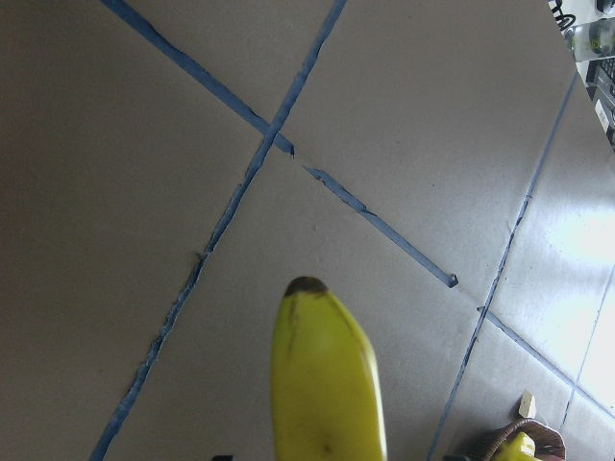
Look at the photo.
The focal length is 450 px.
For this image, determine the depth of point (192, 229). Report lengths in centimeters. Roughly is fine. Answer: Approximately 32 centimeters.
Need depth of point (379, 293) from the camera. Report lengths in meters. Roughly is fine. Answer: Approximately 0.45 meters.
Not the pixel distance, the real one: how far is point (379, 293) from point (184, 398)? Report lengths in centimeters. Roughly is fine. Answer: Approximately 21 centimeters.
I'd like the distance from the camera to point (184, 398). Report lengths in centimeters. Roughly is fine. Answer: Approximately 33 centimeters.
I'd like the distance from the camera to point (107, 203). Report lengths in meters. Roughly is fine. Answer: Approximately 0.28 meters.
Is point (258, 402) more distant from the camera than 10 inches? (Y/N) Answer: Y.
